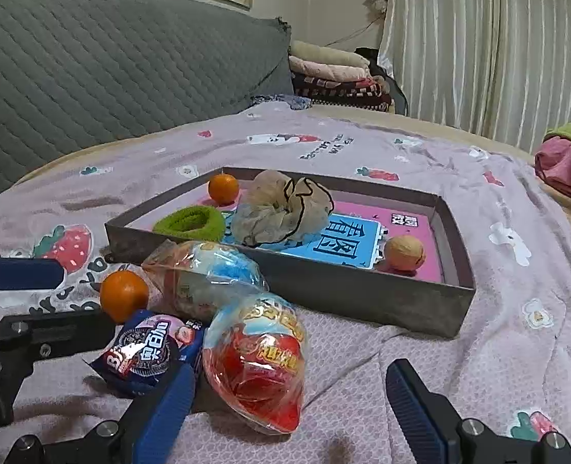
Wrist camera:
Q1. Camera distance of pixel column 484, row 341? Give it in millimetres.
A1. The depth is 164 millimetres.

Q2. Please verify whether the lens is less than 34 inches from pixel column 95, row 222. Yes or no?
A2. Yes

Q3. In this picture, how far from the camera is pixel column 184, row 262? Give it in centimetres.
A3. The depth is 18.0 centimetres.

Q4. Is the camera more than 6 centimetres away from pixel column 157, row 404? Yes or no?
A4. Yes

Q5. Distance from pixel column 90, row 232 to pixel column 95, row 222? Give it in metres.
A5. That's roughly 0.066 metres.

